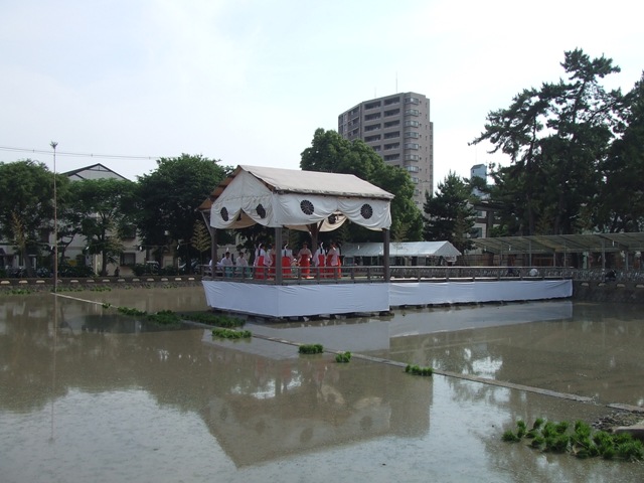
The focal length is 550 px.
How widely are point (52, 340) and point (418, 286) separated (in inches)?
547

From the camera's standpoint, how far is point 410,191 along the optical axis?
1676 inches

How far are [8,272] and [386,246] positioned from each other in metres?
31.9

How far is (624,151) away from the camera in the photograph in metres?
29.6

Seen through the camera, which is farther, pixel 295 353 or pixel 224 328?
pixel 224 328

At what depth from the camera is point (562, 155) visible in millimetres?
33781

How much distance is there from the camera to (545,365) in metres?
10.9

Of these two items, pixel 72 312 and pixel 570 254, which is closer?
pixel 72 312

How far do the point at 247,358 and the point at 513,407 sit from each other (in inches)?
222

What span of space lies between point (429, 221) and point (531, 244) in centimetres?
1843

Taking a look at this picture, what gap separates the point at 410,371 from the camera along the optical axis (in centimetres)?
1012

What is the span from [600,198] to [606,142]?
3.54 m

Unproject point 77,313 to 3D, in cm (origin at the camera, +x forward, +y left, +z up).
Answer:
(2052, 907, -268)

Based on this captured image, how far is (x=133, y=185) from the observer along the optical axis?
141 ft

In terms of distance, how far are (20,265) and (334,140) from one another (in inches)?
1277

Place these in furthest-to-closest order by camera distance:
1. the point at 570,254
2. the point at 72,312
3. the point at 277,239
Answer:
the point at 570,254, the point at 72,312, the point at 277,239

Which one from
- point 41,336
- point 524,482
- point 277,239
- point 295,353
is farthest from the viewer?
point 277,239

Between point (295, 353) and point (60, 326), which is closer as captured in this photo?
point (295, 353)

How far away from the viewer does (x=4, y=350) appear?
40.7ft

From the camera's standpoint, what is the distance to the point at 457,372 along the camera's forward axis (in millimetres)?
10273

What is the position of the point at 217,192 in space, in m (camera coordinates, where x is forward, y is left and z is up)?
(20.75, 3.92, 1.84)

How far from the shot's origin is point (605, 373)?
10.2 meters

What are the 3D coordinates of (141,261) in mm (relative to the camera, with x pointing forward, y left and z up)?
(58562, 19174, -2083)
